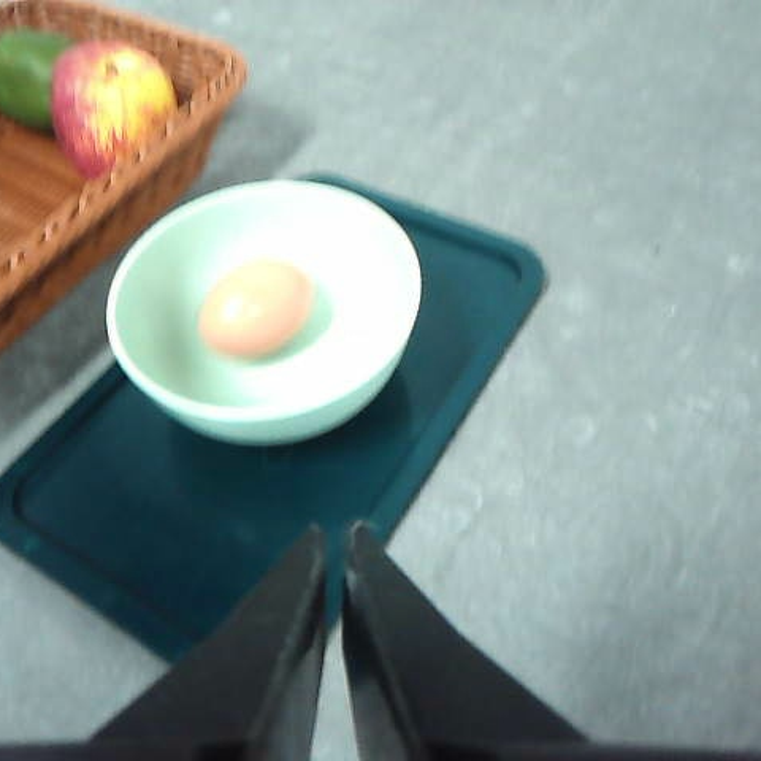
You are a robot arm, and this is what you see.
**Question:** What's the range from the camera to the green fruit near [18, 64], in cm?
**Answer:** The camera is 42.6 cm from the green fruit near [18, 64].

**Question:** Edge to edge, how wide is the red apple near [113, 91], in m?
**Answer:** Best guess: 0.069 m.

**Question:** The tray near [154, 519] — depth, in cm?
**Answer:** About 31.1 cm.

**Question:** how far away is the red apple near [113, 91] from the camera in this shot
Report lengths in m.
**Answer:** It's roughly 0.380 m from the lens.

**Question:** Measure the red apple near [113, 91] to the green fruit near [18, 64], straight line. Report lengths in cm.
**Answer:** I get 9.1 cm.

